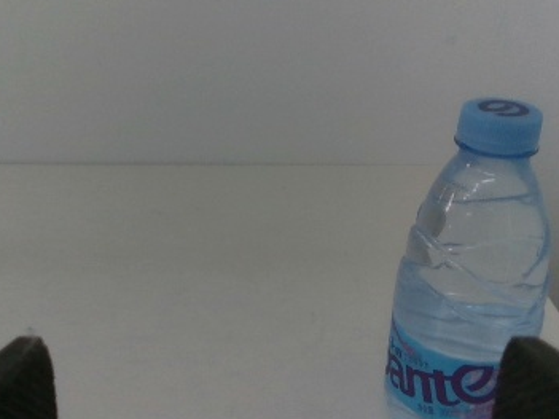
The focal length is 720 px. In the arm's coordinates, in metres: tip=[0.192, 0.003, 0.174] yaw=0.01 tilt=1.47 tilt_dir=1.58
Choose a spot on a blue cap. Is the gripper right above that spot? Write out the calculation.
Blue cap: at (500, 121)
Going straight down, the gripper lands: below the image
Offset right in the image ≈ 0.093 m
Offset up in the image ≈ 0.166 m
Image right, in the arm's axes = (cos(yaw), sin(yaw)) = (cos(0.01), sin(0.01)) = (1.000, 0.010)
Image up, in the arm's axes = (-sin(yaw), cos(yaw)) = (-0.010, 1.000)
Move = offset right × image right + offset up × image up = 0.093 × (1.000, 0.010) + 0.166 × (-0.010, 1.000) = (0.091, 0.167) m
Goal = tip + move = (0.192, 0.003) + (0.091, 0.167) = (0.283, 0.170) m
Distance to move = √(0.091² + 0.167²) = 0.190 m
Lined up (within 0.02 m)? 0.190 ≥ 0.02, so no
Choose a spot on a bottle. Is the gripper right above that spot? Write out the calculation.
Bottle: at (472, 276)
Going straight down, the gripper lands: below the image
Offset right in the image ≈ 0.092 m
Offset up in the image ≈ 0.160 m
Image right, in the arm's axes = (cos(yaw), sin(yaw)) = (cos(0.01), sin(0.01)) = (1.000, 0.010)
Image up, in the arm's axes = (-sin(yaw), cos(yaw)) = (-0.010, 1.000)
Move = offset right × image right + offset up × image up = 0.092 × (1.000, 0.010) + 0.160 × (-0.010, 1.000) = (0.090, 0.161) m
Goal = tip + move = (0.192, 0.003) + (0.090, 0.161) = (0.282, 0.164) m
Distance to move = √(0.090² + 0.161²) = 0.184 m
Lined up (within 0.02 m)? 0.184 ≥ 0.02, so no
